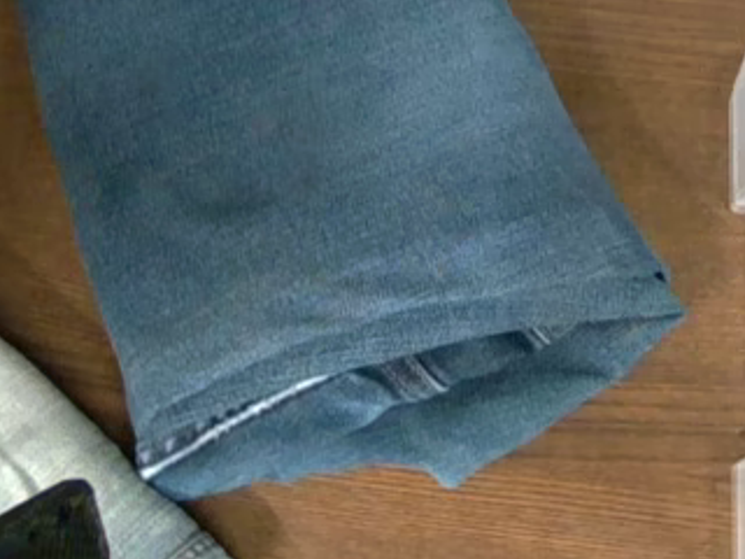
Tell me whether the jaws would still fall short of the blue jeans @ (373, 269) once pushed 70 mm along their axis.
a. No
b. Yes

b.

Does the blue jeans @ (373, 269) appear on the left or right relative to the tool tip?
a. right
b. left

b.

